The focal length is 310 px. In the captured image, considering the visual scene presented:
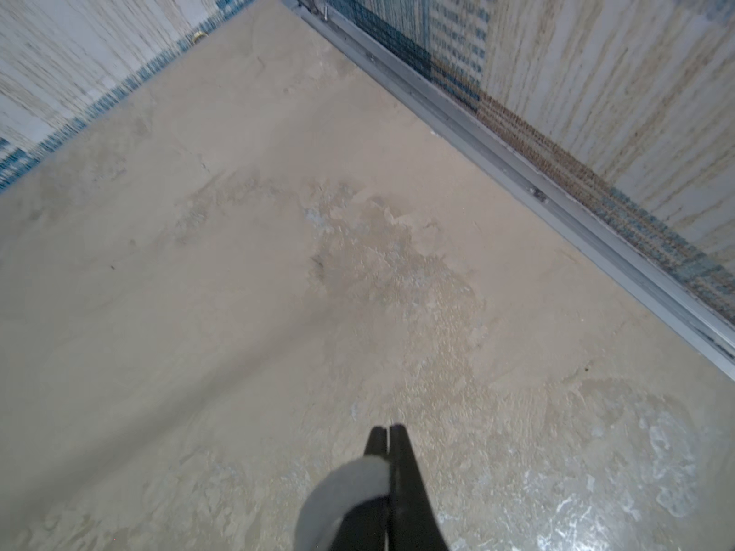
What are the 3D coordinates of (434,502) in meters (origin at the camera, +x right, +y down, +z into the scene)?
(0.040, 0.125, 0.182)

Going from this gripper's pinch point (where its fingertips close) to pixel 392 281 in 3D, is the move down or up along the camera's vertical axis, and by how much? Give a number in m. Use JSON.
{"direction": "up", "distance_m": 0.045}

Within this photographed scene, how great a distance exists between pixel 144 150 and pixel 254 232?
0.510ft

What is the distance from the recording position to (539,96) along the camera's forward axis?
22.9cm

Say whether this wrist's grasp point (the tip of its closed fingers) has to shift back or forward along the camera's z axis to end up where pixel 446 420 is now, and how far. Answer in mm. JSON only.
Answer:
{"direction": "forward", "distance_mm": 99}

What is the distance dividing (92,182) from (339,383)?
1.002ft

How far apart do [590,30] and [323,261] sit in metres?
0.22

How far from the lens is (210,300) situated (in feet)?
0.83

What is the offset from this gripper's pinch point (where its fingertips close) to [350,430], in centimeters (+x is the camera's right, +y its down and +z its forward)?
(-1.6, 4.5, 10.8)

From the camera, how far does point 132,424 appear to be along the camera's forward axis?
0.769 ft

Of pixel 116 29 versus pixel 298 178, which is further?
pixel 116 29

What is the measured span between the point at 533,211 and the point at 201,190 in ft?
0.91

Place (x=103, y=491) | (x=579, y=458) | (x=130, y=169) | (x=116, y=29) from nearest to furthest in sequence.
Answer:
(x=579, y=458) → (x=103, y=491) → (x=130, y=169) → (x=116, y=29)

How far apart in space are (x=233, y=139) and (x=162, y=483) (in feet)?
0.86

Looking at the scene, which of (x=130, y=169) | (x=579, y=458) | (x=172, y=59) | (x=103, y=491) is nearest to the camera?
(x=579, y=458)

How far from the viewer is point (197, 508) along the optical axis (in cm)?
20.9

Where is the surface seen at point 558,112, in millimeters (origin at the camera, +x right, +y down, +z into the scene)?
(146, -116, 225)

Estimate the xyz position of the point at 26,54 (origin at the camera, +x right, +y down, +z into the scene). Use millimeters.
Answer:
(-321, -196, 313)

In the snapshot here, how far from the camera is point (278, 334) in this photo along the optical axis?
0.762 ft

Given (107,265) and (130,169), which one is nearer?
(107,265)

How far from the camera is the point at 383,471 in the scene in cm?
7.5

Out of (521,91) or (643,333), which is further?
(521,91)

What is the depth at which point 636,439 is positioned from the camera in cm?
17.0

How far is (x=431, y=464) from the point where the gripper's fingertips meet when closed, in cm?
11.5

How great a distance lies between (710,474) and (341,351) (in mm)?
221

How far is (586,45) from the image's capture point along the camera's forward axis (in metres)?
0.18

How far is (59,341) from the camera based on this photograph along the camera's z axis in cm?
26.8
